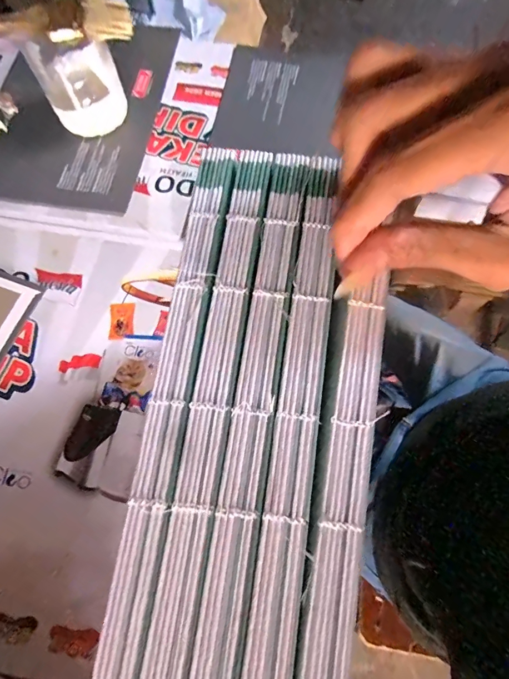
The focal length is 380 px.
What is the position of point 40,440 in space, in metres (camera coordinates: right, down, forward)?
(-0.202, 0.096, 0.356)

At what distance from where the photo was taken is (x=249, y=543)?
136 millimetres

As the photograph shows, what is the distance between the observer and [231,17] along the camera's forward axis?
4.936 feet

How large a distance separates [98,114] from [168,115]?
0.278ft

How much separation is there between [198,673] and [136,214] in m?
0.425

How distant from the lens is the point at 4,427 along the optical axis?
36.2cm

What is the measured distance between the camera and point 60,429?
1.187 ft

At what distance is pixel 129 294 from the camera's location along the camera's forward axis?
1.338ft

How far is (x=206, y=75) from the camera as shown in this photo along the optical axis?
1.676 feet

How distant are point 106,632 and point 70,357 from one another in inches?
11.83

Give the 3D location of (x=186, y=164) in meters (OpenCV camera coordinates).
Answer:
(-0.083, -0.214, 0.462)

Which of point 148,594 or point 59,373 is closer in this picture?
point 148,594

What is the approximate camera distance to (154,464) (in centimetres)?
14.5

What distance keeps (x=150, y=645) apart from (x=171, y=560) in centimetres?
2.5

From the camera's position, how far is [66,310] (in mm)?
401

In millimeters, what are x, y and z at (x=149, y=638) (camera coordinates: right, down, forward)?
(-36, 101, 128)

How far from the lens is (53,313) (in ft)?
1.313

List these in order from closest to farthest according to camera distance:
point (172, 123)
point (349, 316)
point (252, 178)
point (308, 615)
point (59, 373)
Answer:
point (308, 615) → point (349, 316) → point (252, 178) → point (59, 373) → point (172, 123)

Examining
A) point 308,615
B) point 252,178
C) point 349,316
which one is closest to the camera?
point 308,615

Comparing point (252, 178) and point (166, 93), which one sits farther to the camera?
point (166, 93)

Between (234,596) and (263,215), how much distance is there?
0.514 ft

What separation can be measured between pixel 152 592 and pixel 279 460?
0.063 m
